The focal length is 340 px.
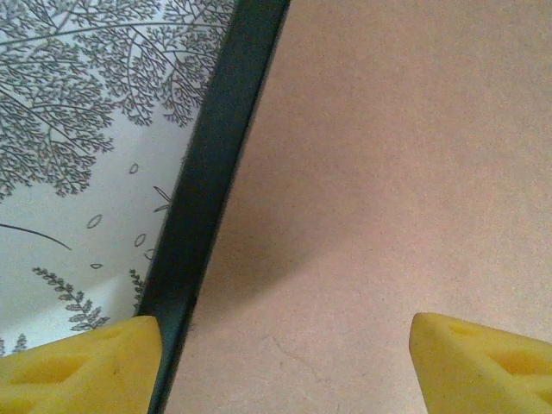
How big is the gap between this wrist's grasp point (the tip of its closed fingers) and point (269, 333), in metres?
0.040

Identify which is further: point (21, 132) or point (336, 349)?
point (336, 349)

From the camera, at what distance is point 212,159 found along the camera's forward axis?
0.364ft

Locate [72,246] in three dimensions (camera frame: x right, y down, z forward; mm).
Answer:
(-67, 13, 108)

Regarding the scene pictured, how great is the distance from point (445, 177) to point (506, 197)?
0.133 feet

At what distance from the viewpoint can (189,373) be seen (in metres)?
0.116

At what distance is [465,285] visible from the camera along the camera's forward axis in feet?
0.526

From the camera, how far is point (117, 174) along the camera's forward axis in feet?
0.367

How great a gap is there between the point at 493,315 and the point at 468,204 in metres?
0.059

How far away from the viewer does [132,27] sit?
11.1 cm

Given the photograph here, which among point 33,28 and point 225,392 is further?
point 225,392

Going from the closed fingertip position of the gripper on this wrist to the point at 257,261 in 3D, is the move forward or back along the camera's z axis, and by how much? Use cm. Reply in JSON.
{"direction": "forward", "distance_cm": 3.3}

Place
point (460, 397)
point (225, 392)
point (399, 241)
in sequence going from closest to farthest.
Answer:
point (460, 397) < point (225, 392) < point (399, 241)

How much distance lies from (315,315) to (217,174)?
7.0 cm

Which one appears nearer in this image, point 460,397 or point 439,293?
point 460,397

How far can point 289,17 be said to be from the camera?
0.394 feet

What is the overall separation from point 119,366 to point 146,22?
0.345 ft

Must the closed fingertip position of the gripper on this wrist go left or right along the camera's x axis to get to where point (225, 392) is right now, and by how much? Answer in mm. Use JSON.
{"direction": "left", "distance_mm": 22}

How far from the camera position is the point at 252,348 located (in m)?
0.128

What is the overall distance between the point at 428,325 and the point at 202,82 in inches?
4.14

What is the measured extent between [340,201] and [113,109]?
0.089m

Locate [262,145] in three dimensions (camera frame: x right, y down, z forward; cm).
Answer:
(-0.6, -2.2, 12.2)

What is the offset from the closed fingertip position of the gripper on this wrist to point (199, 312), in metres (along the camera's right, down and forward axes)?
(-0.030, 0.003, 0.024)

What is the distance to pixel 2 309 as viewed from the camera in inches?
4.04

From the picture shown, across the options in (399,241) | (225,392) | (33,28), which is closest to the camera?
(33,28)

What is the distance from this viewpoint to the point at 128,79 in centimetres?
11.1

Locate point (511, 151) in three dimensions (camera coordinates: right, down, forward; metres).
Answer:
(0.115, -0.028, 0.164)
